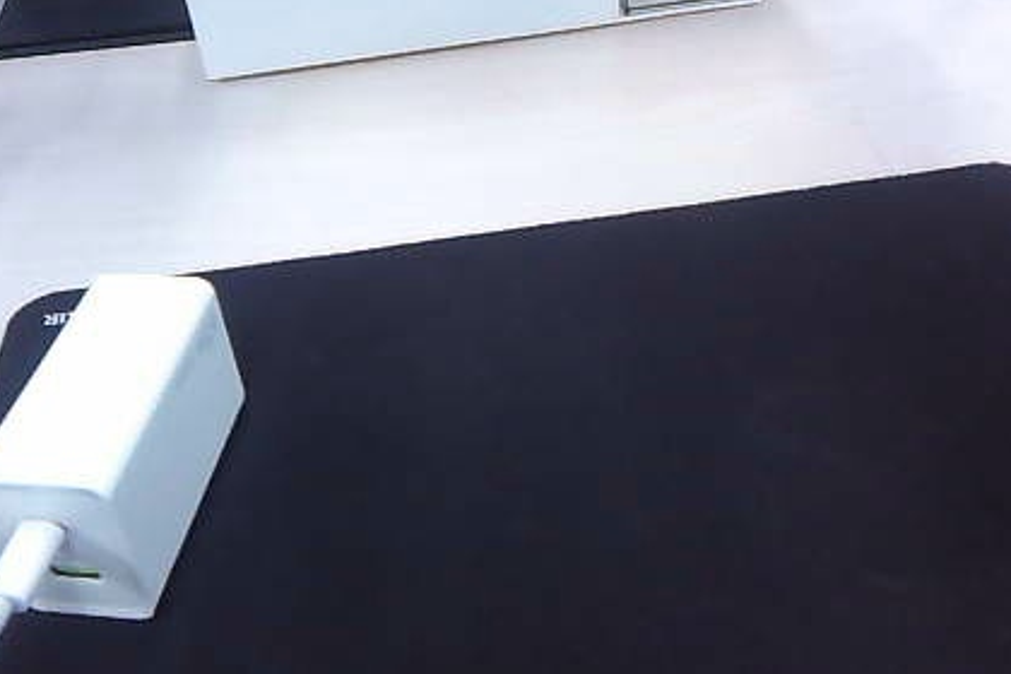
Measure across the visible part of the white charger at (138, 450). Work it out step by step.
True size ≈ 4.8 cm
Endpoints: (17, 398), (207, 481)
Apparent size = √((207 − 17)² + (481 − 398)²) = 207 px
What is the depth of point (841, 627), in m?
0.22
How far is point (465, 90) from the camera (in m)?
0.42
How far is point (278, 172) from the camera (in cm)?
38.6
